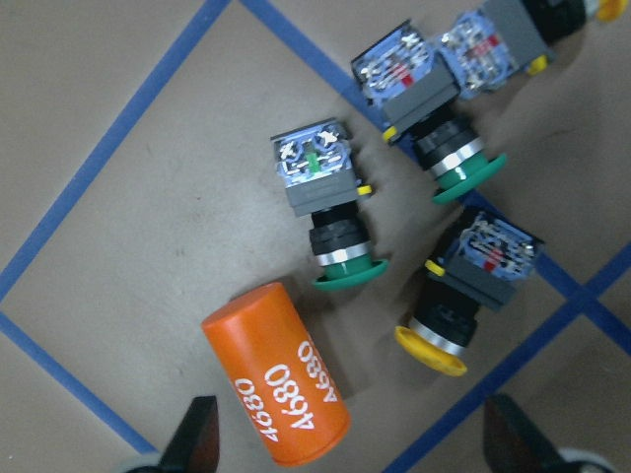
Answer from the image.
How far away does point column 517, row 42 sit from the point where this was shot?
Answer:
19.3 cm
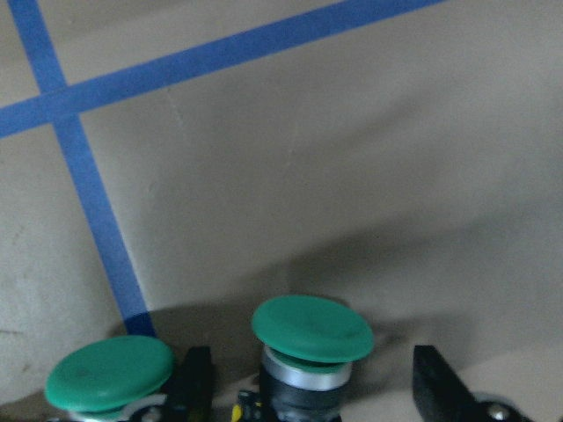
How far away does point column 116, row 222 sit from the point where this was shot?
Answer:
14.6 cm
